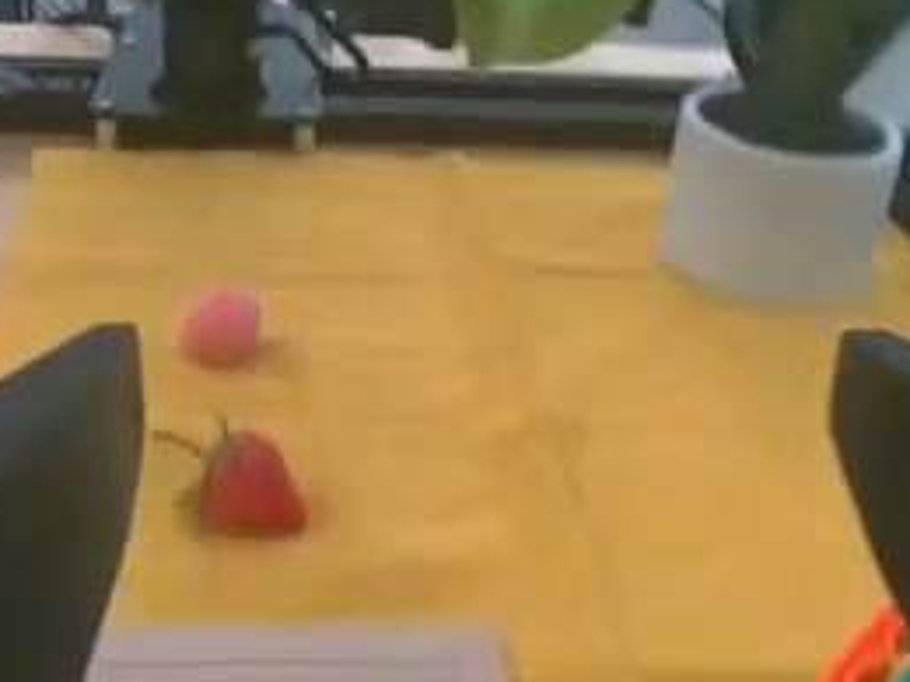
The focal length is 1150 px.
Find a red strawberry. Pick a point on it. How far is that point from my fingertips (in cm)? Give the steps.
Where the fingertips would meet: pixel (471, 414), depth ≈ 10.9 cm
Red strawberry: pixel (246, 487), depth ≈ 35.7 cm
Forward = object depth − fingertip depth = 35.7 − 10.9 = 24.8 cm
Right of the fingertips ≈ -4.6 cm
Down from the fingertips ≈ 6.5 cm
Total distance = √(forward² + right² + down²) = √(24.8² + (-4.6)² + 6.5²) = 26.0 cm
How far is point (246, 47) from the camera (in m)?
0.627
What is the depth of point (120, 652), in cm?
31.9
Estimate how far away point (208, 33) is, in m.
0.619
